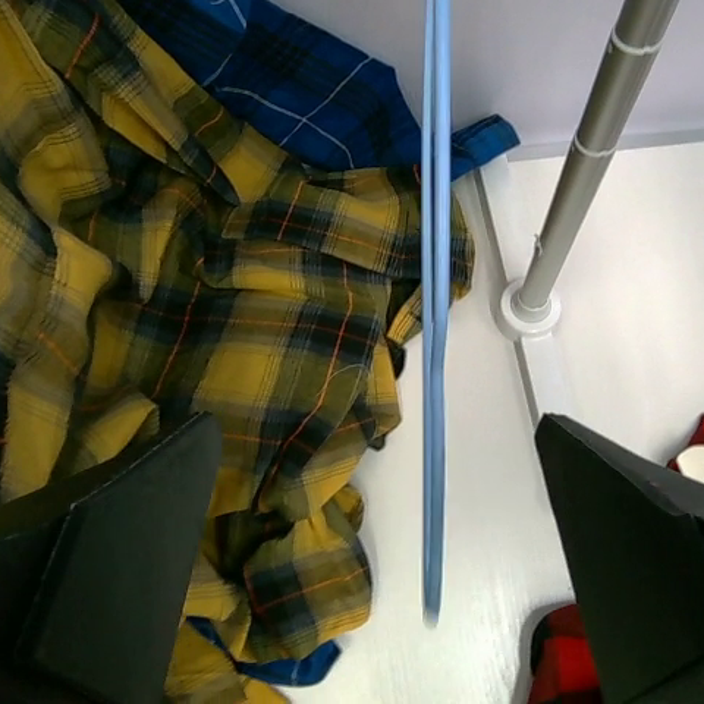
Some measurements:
Say whether the arm needs to shift left or right to align with the yellow-and-black plaid shirt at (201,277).
a: left b: right
a: left
0.4m forward along the gripper axis — would that still leave it short of the yellow-and-black plaid shirt?
a: No b: Yes
a: No
